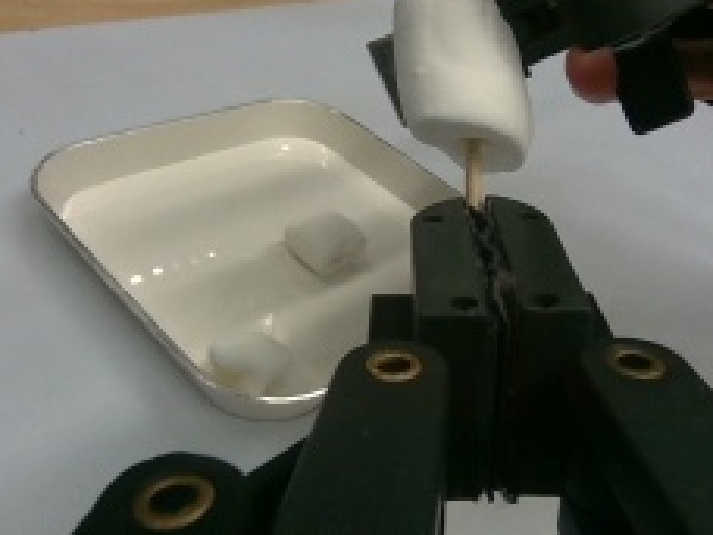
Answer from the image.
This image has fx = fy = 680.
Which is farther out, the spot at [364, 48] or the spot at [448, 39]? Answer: The spot at [364, 48]
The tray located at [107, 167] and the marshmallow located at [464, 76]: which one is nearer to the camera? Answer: The marshmallow
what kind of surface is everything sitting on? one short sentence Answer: Everything is on a plain, pale grey-white surface.
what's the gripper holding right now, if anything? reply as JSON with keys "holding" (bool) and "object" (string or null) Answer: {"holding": true, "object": "thin wooden stick with a white marshmallow on it"}
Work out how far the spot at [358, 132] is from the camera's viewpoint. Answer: 0.327 meters
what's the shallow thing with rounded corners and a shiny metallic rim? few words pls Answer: a white tray
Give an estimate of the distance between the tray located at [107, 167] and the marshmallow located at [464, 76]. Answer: 0.189 meters
